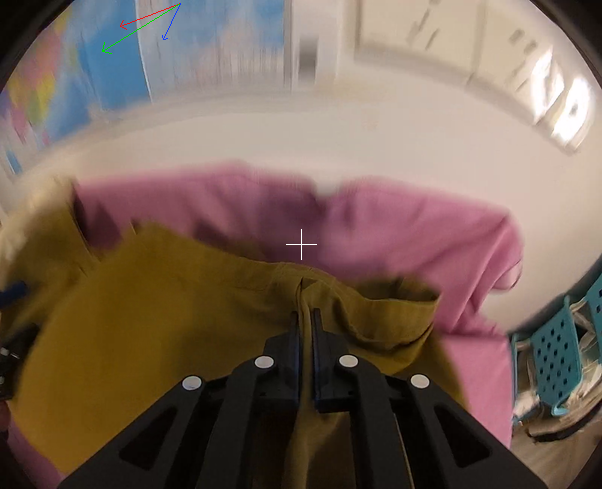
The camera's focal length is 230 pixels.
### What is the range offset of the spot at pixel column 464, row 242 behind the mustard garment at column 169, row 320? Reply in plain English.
The spot at pixel column 464, row 242 is 2.0 in farther back.

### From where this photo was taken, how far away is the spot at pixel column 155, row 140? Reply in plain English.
Around 7.1 in.

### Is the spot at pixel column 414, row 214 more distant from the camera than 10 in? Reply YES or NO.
NO

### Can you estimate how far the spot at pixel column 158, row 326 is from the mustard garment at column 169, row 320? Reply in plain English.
0.3 in or so.

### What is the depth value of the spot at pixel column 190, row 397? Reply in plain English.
That's 2.2 in.

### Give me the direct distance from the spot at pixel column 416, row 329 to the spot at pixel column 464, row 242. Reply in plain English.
About 4.2 in apart.

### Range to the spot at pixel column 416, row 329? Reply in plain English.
Approximately 5.0 in.

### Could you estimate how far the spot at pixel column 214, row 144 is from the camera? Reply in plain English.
The camera is 7.3 in from the spot at pixel column 214, row 144.

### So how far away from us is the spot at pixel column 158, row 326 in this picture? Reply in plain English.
Close to 4.7 in.

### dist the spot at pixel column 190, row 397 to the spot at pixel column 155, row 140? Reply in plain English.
roughly 9.3 in

